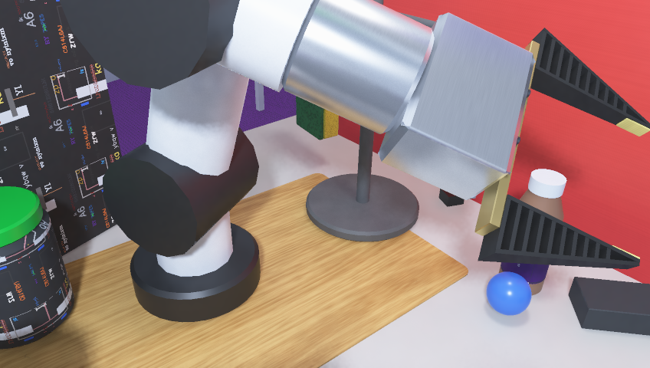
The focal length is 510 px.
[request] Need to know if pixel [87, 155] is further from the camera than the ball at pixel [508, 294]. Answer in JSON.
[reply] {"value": true}
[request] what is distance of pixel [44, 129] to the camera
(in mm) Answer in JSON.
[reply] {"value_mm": 481}
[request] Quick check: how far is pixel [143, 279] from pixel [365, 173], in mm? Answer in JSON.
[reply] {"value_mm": 266}
